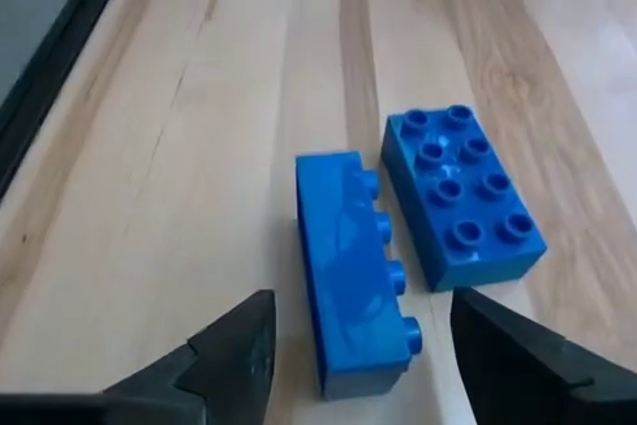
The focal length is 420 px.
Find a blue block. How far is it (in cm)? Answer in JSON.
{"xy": [477, 240], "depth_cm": 12.0}
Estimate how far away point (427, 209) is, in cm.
12.8
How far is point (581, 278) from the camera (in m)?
0.139
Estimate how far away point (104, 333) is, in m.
0.127
